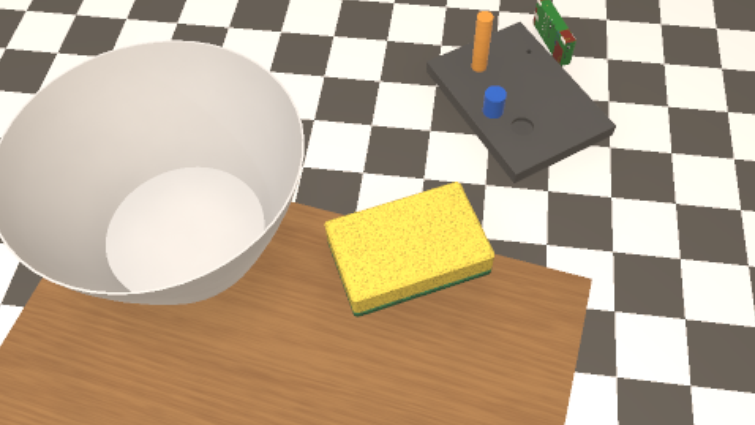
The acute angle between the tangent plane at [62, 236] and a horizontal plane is 66 degrees.
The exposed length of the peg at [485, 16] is 5.5 centimeters.
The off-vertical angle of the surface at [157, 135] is 25 degrees.
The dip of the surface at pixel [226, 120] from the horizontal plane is 66 degrees.
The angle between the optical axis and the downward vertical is 32 degrees.
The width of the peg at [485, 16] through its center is 1.3 centimeters.
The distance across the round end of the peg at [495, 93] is 1.7 centimeters.
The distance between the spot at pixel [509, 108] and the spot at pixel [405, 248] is 16.2 centimeters.
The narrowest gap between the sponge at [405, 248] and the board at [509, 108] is 4.7 centimeters.
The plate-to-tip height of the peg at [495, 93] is 2.0 centimeters.
